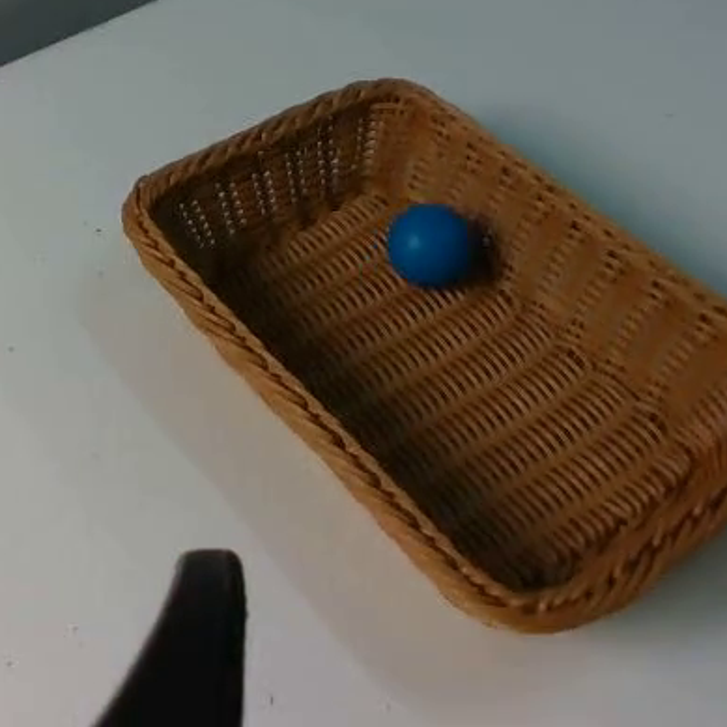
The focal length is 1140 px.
> Give a pixel on the basket, and its distance along the optical axis in inches. Not visible? Then just say can't see it.
(x=258, y=359), 20.6 inches
> Give a pixel on the ball, and its distance along the optical axis in inches. Not visible? Then just say can't see it.
(x=432, y=243), 23.4 inches
